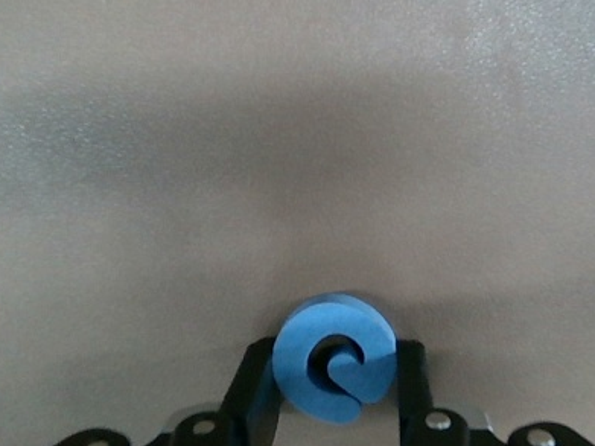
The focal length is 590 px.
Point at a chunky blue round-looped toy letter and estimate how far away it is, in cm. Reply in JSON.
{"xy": [347, 375], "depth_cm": 14.7}
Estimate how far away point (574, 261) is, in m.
0.15
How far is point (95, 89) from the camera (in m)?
0.15
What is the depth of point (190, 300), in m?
0.16
